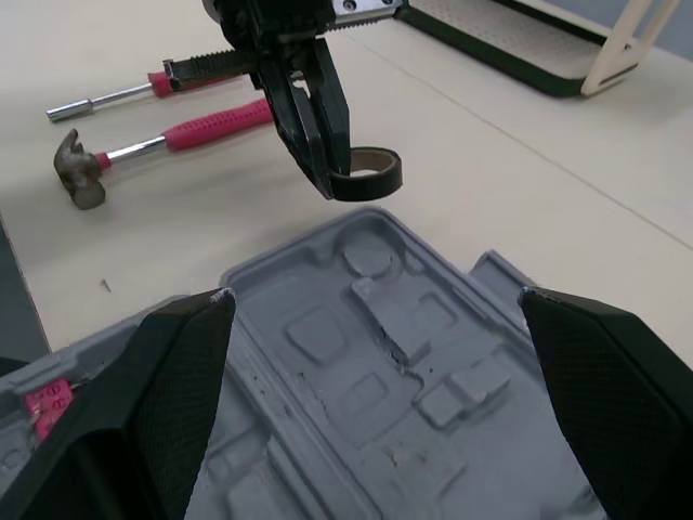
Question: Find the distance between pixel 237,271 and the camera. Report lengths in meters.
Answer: 0.231 metres

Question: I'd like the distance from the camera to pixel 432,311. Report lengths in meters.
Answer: 0.239 metres

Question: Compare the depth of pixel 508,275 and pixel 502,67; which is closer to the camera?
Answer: pixel 508,275

